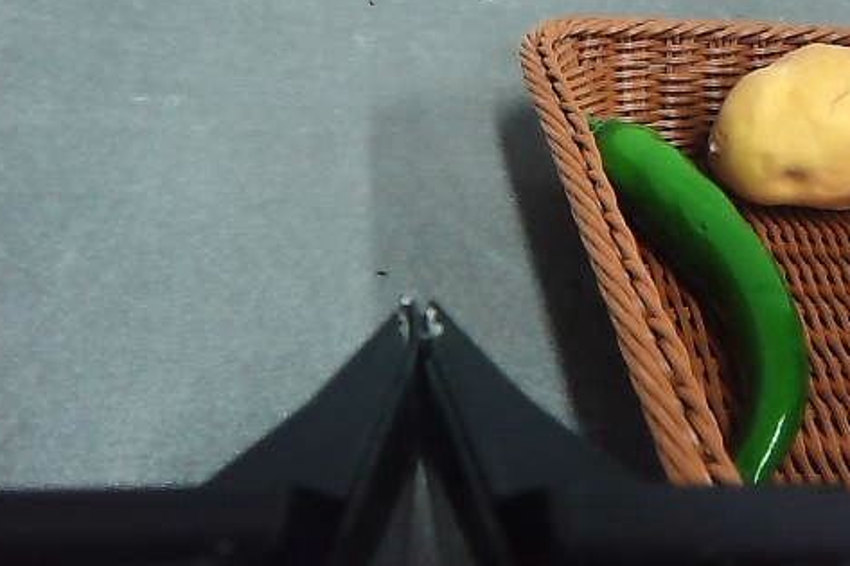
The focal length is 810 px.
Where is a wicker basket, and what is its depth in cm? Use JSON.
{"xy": [640, 291], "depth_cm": 21.4}
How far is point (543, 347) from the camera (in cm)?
28.1
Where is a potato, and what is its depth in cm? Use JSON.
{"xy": [823, 126], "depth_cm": 29.8}
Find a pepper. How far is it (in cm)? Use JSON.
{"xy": [712, 261], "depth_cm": 27.6}
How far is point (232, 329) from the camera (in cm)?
27.8
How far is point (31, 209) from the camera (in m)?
0.319
